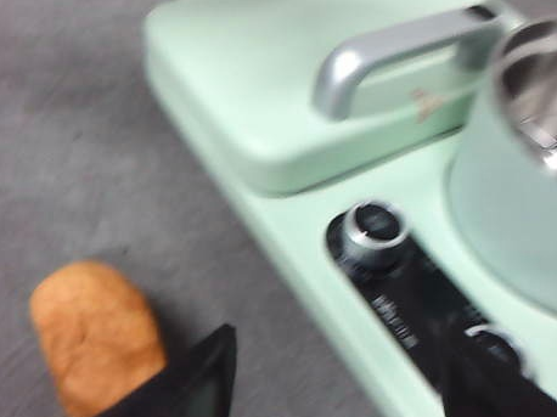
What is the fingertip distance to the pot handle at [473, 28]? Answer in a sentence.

The distance separating the pot handle at [473, 28] from the fingertips is 0.250 metres.

